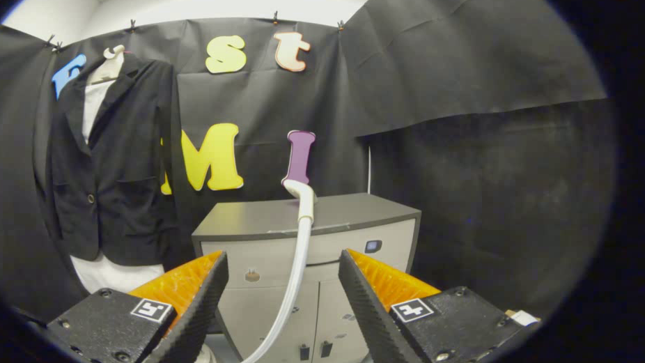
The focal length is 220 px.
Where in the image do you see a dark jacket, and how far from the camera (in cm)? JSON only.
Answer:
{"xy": [114, 164], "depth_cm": 33.4}

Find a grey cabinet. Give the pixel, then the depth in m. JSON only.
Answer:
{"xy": [322, 219], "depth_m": 0.506}

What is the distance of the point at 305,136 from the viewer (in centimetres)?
98.6

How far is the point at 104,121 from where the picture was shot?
0.306 metres

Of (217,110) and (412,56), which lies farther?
(217,110)

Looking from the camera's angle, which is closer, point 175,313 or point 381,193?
point 175,313

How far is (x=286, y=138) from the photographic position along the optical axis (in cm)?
95.1

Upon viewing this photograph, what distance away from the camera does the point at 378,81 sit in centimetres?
79.0

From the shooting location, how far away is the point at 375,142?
97.1 centimetres

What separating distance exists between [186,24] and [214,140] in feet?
2.481

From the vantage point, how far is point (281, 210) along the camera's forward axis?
1.973ft

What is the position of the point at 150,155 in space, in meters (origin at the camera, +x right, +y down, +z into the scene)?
(-0.381, -0.060, 0.392)

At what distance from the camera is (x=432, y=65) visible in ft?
1.769

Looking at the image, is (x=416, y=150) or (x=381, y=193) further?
(x=381, y=193)

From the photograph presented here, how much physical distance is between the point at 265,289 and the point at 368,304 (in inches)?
16.51

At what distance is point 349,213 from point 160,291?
49.8 cm

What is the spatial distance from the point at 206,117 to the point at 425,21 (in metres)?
0.943

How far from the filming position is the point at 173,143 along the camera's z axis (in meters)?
0.459

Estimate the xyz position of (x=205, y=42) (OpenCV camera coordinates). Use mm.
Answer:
(-522, -743, 742)
